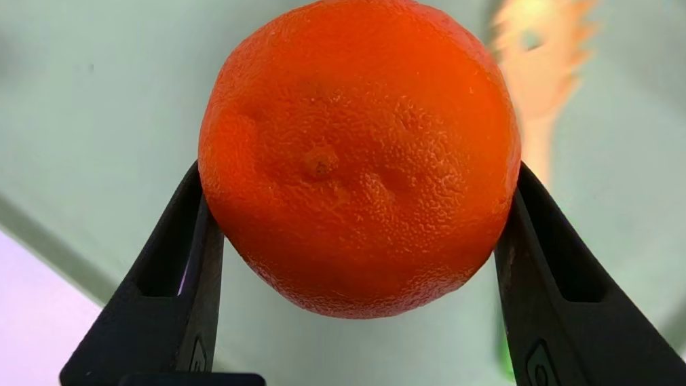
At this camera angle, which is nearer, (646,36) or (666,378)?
(666,378)

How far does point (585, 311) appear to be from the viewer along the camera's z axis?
7.9cm

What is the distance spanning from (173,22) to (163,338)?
0.172 metres

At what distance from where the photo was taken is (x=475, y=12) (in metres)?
0.197

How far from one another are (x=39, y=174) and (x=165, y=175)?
65 mm

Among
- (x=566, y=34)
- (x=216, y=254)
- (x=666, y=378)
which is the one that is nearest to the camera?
(x=666, y=378)

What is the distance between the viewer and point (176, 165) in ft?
0.674

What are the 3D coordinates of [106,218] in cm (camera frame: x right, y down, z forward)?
(-11.6, 1.2, 20.8)

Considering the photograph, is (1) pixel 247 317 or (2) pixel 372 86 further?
(1) pixel 247 317

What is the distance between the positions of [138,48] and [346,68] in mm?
163

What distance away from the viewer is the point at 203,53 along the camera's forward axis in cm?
20.1

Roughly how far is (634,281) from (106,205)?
24.9 centimetres

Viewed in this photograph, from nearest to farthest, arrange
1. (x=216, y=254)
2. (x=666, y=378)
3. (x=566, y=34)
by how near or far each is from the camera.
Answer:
(x=666, y=378)
(x=216, y=254)
(x=566, y=34)

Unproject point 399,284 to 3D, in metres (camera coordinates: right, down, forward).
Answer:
(0.010, 0.017, 0.085)

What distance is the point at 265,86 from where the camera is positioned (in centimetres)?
8.2

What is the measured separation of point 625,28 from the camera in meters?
0.197

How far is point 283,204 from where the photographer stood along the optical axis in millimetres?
82

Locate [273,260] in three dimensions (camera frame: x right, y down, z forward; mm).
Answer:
(-14, 13, 87)

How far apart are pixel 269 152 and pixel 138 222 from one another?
0.155m

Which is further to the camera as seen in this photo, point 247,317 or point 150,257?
point 247,317

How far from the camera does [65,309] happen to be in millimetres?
215

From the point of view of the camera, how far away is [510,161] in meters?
0.088
